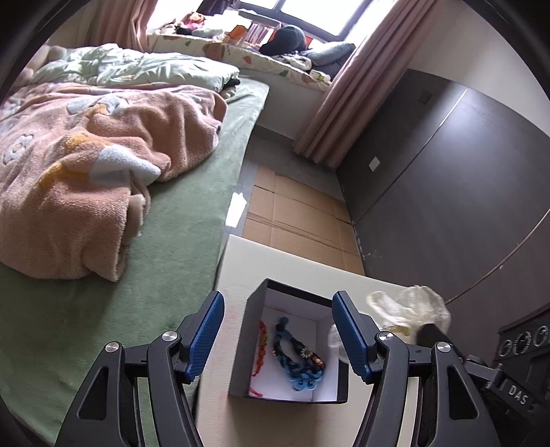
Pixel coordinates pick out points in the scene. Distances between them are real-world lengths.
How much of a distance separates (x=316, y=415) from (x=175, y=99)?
0.532 metres

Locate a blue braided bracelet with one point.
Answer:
(299, 361)

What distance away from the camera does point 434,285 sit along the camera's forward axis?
0.642 metres

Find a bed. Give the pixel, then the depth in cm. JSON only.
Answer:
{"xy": [165, 241], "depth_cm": 23.5}

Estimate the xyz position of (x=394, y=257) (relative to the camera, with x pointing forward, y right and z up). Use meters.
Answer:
(0.899, 0.563, -0.087)

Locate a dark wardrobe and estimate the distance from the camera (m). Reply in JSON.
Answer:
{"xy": [447, 189], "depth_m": 0.673}

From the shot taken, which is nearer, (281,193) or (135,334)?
(135,334)

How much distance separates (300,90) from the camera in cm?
125.4

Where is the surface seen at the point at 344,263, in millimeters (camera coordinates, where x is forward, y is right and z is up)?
(1045, 349, -123)

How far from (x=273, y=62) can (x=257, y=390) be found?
1.663 metres

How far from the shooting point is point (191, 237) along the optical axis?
0.258 meters

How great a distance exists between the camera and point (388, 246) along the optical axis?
3.122ft

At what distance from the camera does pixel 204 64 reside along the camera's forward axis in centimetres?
55.0

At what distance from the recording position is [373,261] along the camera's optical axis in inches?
40.37

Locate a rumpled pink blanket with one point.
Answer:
(96,172)

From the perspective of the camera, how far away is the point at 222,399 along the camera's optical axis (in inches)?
6.14

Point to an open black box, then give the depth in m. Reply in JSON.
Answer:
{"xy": [248, 344], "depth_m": 0.168}

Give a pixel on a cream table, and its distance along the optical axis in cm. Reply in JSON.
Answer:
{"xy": [241, 268], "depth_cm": 26.3}

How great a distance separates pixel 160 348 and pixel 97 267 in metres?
0.156

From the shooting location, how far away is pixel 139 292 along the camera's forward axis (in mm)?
184

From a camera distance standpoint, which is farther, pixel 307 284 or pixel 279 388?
pixel 307 284

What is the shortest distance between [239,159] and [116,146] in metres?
0.298

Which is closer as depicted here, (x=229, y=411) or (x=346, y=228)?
(x=229, y=411)
